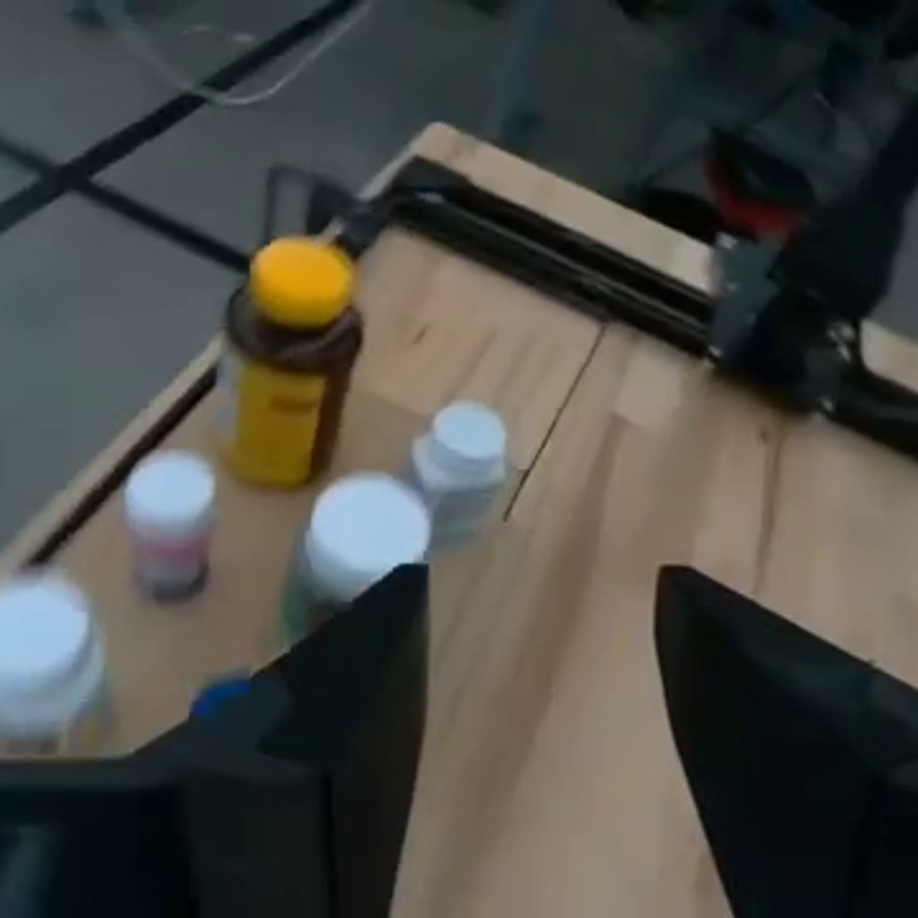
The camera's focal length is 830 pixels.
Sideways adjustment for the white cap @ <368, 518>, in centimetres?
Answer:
left: 6 centimetres
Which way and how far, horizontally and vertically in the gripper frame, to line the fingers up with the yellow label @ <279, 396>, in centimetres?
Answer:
left: 11 centimetres, down: 5 centimetres
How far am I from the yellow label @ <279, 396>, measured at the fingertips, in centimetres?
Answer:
34 centimetres
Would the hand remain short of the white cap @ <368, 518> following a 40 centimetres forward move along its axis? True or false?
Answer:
false
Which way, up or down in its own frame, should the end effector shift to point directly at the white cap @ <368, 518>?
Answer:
down
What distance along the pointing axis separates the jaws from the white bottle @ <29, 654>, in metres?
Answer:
0.16 metres
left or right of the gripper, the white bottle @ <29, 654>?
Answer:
left
